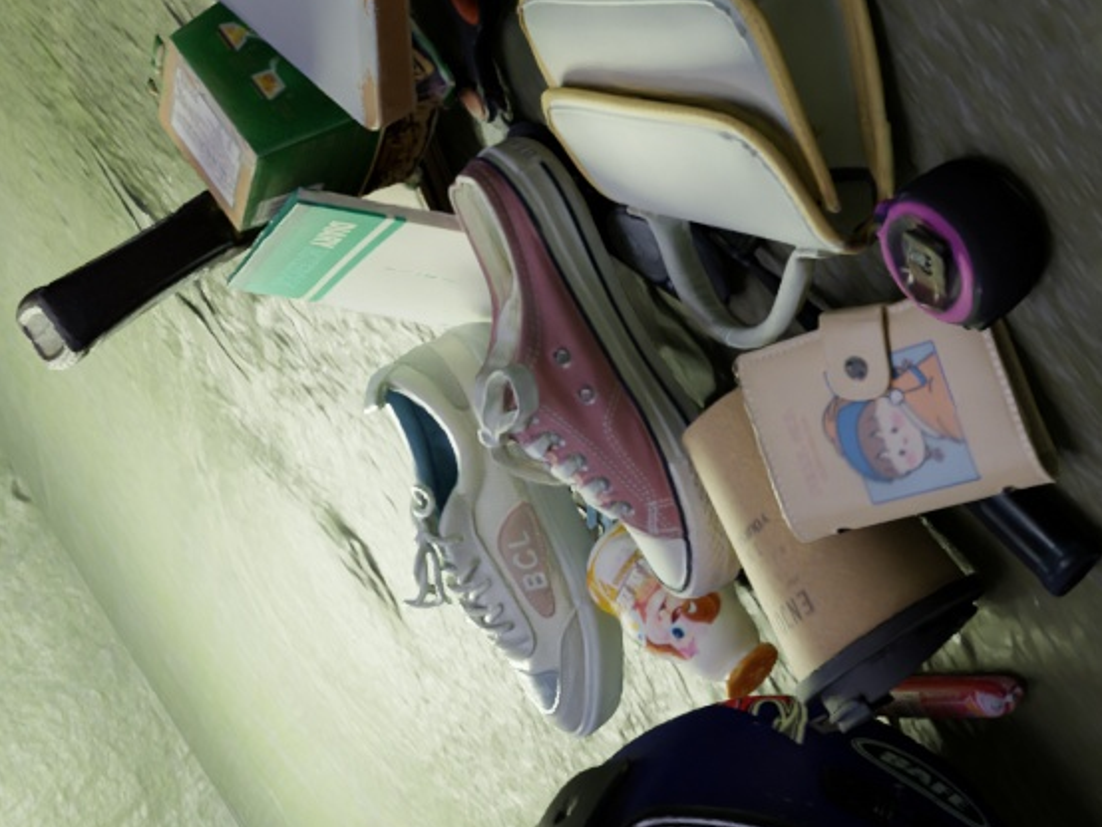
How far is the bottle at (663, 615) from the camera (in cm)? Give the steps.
Edges: (588, 554), (774, 667)
Physical span across the line of sight: about 11.4 cm
Span in the image = sqrt((774 - 588)^2 + (667 - 554)^2) = 218 px
Focal length: about 1830 px
Distance = focal length * physical span / span in the image = 1830 * 11.4 / 218 = 95.7 cm
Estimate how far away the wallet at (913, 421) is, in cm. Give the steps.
Edges: (758, 444), (1022, 378)
Physical span across the line of sight: about 10.6 cm
Span in the image = sqrt((1022 - 758)^2 + (444 - 378)^2) = 272 px
Distance = focal length * physical span / span in the image = 1830 * 10.6 / 272 = 71.3 cm
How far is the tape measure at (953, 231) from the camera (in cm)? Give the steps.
Edges: (920, 173), (1010, 312)
Physical span across the line of sight: about 5.9 cm
Span in the image = sqrt((1010 - 920)^2 + (312 - 173)^2) = 166 px
Distance = focal length * physical span / span in the image = 1830 * 5.9 / 166 = 65.0 cm
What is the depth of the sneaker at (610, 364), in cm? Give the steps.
Edges: (450, 187), (735, 580)
Physical span across the line of sight: about 22.4 cm
Span in the image = sqrt((735 - 450)^2 + (580 - 187)^2) = 485 px
Distance = focal length * physical span / span in the image = 1830 * 22.4 / 485 = 84.5 cm
